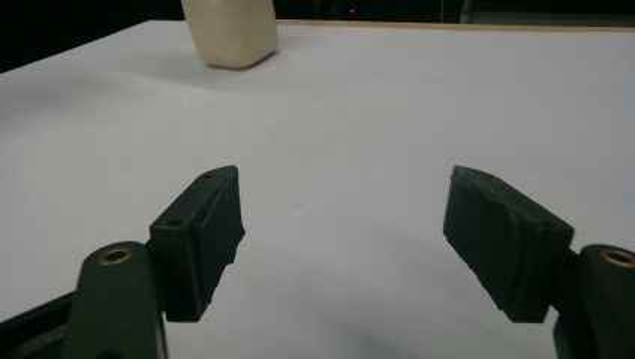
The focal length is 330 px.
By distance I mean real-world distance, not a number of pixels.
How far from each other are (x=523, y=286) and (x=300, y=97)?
0.838 feet

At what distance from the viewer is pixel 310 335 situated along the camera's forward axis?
0.131 metres

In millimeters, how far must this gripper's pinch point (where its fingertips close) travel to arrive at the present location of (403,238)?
66

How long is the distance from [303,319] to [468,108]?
20.2 cm

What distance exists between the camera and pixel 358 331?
0.131 meters

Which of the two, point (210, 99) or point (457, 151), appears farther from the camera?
point (210, 99)

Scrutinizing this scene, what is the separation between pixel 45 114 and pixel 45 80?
128mm

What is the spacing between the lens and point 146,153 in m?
0.255

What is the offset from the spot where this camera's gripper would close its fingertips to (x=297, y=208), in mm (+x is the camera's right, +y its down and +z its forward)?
(-20, 10, 76)

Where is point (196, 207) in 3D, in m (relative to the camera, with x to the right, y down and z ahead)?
(-0.027, 0.006, 0.074)

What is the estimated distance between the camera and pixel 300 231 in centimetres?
17.5

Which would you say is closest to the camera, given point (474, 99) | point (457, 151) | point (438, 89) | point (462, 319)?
point (462, 319)

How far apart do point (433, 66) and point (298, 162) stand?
18.7 centimetres

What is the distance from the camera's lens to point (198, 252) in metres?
0.071

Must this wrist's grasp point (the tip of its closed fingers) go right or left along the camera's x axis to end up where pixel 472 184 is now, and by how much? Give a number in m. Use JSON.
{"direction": "right", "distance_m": 0.033}

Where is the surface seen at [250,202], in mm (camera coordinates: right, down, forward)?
(-40, 14, 197)

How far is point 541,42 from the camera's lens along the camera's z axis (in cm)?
33.0

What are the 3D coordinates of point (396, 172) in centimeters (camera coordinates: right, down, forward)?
(4.9, -0.4, 20.2)

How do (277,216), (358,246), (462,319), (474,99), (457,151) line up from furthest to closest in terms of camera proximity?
(474,99) → (457,151) → (277,216) → (358,246) → (462,319)

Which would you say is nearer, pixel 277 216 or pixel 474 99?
pixel 277 216

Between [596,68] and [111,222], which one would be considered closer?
[111,222]

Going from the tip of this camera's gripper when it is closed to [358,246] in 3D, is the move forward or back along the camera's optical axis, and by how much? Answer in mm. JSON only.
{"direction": "forward", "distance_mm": 51}

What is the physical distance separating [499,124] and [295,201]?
155 mm

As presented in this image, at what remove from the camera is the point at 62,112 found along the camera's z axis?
33.6 cm

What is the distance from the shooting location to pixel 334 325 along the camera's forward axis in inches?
5.27

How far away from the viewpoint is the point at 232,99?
0.314m

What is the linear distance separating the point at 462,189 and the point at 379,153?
130 millimetres
